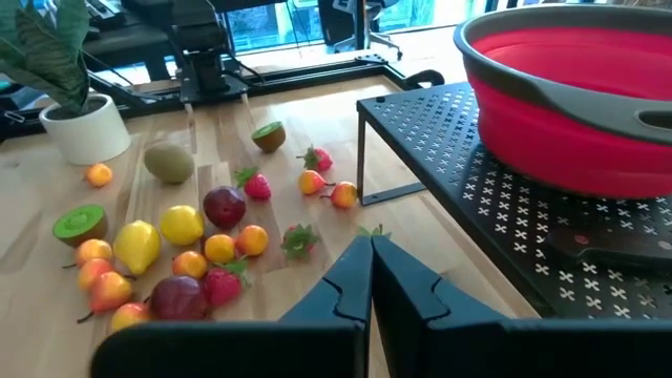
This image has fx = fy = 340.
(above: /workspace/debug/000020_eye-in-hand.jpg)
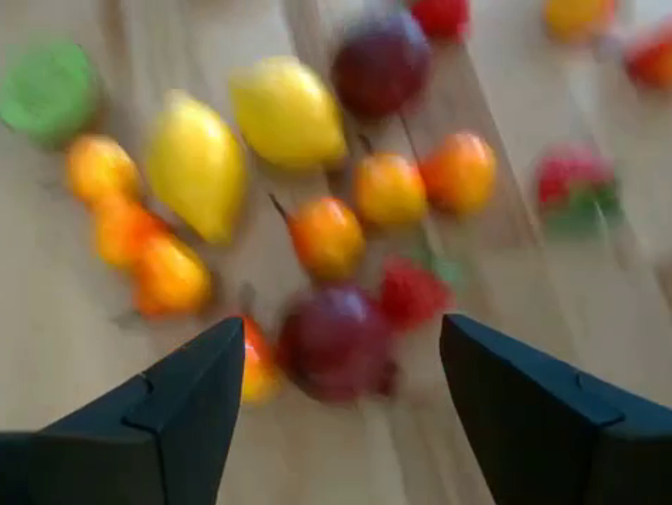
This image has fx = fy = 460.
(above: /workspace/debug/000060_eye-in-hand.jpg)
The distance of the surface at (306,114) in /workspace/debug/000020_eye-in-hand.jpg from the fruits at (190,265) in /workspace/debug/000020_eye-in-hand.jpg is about 37.5 cm.
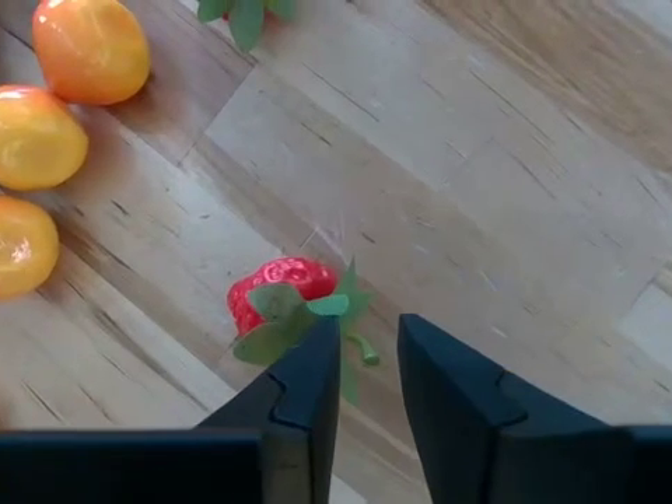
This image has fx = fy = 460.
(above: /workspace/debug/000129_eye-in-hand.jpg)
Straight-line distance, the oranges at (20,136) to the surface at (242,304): 7.8 cm.
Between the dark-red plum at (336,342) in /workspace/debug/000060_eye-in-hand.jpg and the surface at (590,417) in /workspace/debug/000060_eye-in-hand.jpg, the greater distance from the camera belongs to the dark-red plum at (336,342) in /workspace/debug/000060_eye-in-hand.jpg.
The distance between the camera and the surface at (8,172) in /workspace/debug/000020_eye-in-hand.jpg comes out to 50.7 cm.
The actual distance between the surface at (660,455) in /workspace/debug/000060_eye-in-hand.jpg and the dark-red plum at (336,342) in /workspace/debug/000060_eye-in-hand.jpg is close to 11.8 cm.
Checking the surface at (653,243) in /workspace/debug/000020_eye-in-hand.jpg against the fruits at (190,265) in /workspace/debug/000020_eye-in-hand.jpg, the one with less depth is the surface at (653,243) in /workspace/debug/000020_eye-in-hand.jpg.
